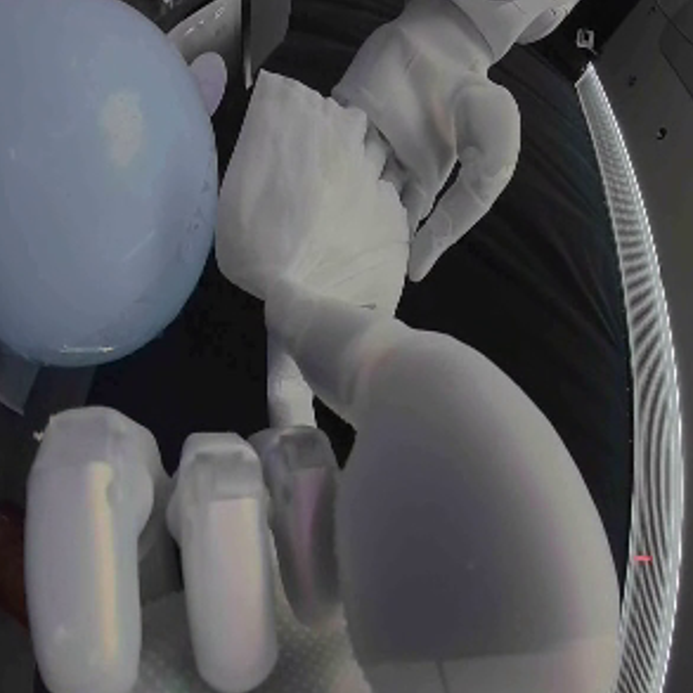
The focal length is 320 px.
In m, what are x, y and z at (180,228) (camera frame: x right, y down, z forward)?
(-0.086, -0.052, 0.151)

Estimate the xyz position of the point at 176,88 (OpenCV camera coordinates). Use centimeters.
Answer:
(-8.4, -10.7, 13.1)

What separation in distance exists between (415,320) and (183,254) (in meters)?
0.681

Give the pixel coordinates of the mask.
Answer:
(313, 218)

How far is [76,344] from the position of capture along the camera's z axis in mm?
131

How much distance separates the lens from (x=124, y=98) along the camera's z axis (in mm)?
106

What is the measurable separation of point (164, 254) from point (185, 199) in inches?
0.98

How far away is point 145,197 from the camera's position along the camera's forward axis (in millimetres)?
127

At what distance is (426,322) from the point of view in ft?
2.611

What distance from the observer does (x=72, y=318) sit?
121 mm

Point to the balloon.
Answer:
[72, 169]

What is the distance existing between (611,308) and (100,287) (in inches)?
63.37

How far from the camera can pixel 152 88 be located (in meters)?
0.117

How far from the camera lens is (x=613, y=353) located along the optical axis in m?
1.027

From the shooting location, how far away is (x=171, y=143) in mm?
132
